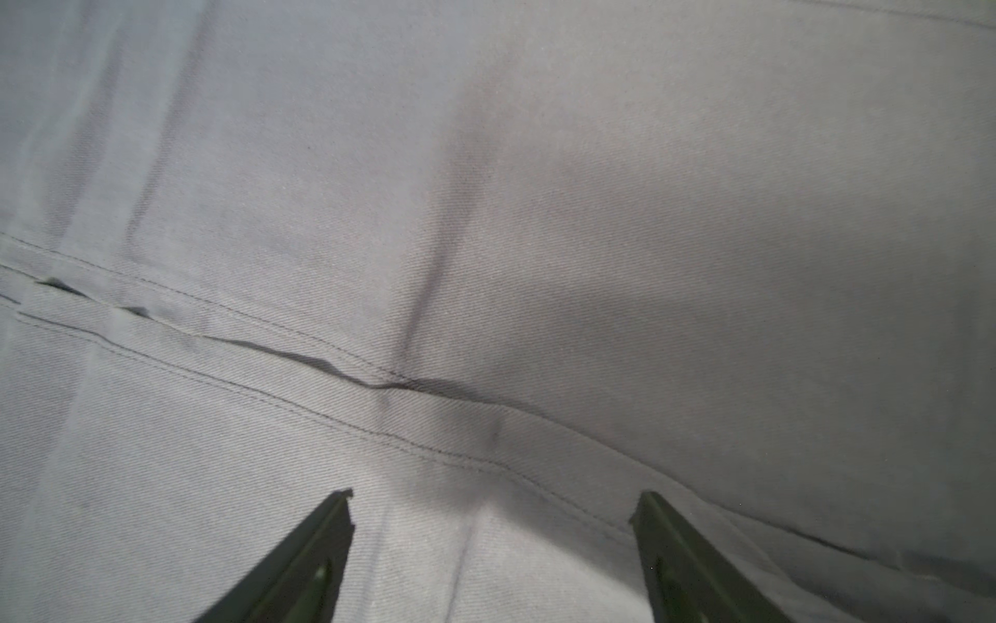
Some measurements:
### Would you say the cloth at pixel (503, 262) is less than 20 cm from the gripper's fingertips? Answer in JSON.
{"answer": true}

